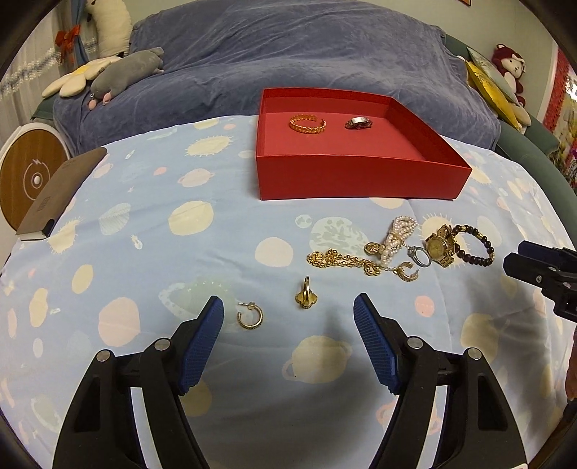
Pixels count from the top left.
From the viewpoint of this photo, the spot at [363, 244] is 18cm away.
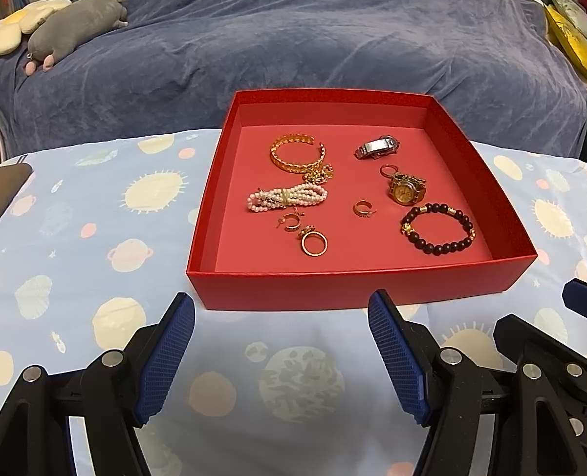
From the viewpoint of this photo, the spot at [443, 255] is 23cm away.
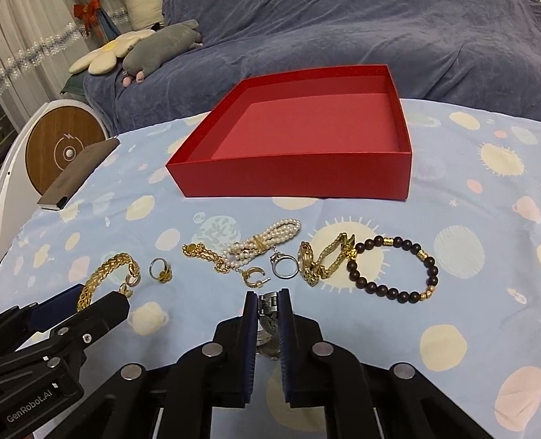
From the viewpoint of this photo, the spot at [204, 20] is 113cm away.
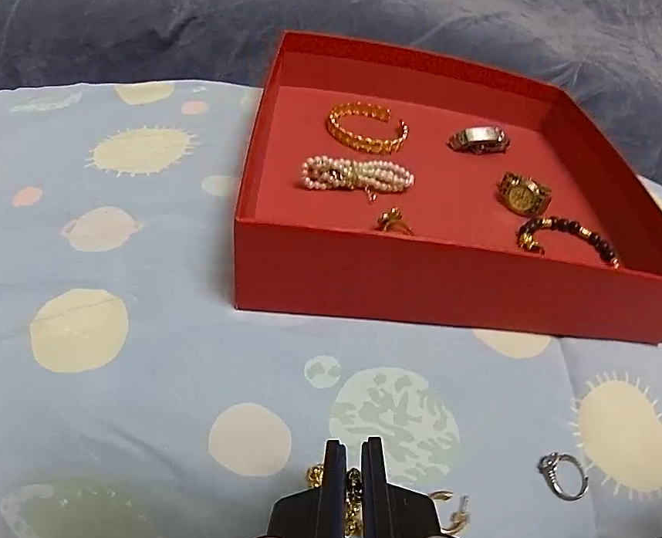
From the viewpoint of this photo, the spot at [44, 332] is 17cm away.
